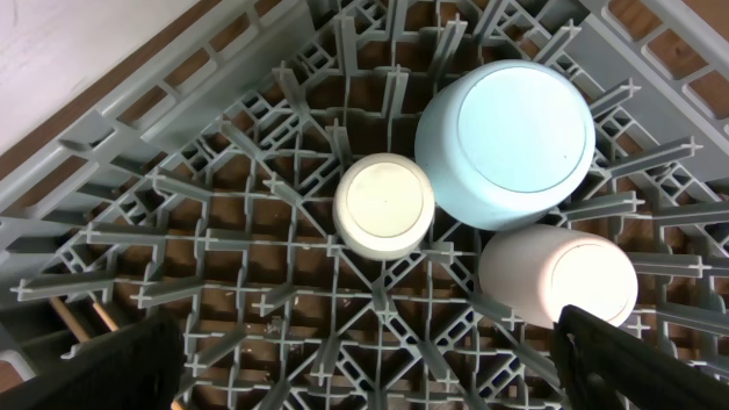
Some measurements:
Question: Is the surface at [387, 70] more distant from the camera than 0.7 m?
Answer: No.

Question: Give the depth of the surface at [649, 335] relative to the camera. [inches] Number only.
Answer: 11.9

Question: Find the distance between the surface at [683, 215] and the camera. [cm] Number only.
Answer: 29.3

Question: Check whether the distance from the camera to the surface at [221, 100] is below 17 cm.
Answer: No.

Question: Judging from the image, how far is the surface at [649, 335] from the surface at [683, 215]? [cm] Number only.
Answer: 9.9

